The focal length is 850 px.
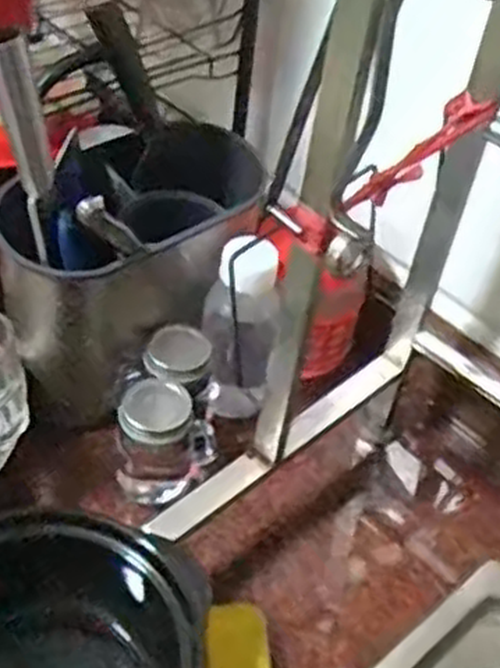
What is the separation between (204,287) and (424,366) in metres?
0.206

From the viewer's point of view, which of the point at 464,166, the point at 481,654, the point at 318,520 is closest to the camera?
the point at 464,166

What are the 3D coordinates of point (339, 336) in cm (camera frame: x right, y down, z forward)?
(7.3, 0.2, 70.6)

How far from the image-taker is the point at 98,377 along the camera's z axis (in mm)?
660

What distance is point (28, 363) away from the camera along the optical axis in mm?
628

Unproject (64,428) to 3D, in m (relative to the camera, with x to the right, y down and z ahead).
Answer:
(-0.147, 0.075, 0.672)

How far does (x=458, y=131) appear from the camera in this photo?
19.63 inches

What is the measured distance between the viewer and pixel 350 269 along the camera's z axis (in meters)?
0.420

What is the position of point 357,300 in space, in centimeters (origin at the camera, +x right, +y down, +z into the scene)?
(8.5, -2.7, 68.2)

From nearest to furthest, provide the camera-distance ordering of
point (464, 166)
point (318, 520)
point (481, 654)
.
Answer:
point (464, 166), point (481, 654), point (318, 520)

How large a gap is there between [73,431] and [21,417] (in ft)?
0.366

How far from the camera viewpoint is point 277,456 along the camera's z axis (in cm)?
56.5

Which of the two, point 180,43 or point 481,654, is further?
point 180,43

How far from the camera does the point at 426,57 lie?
0.577 metres

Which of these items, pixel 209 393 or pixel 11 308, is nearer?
pixel 11 308

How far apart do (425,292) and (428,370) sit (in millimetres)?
138

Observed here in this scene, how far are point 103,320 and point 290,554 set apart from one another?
220 millimetres

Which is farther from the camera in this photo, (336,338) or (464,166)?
(336,338)

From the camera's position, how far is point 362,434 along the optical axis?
706 millimetres

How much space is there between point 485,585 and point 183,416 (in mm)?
242

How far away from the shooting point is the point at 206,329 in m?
0.648

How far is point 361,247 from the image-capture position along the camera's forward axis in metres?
0.412

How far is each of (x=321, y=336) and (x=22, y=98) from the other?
0.314m
